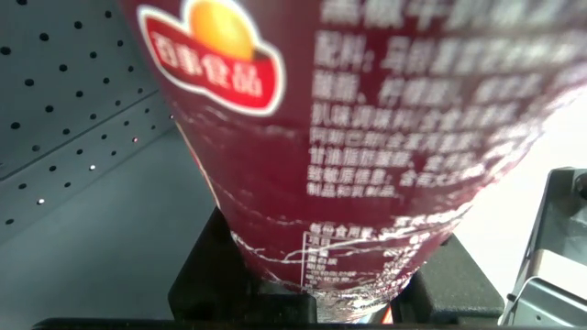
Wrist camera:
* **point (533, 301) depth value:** 16 inches.
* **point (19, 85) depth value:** 9 inches.
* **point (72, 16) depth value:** 9 inches.
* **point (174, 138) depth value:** 15 inches.
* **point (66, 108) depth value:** 10 inches.
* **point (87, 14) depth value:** 9 inches.
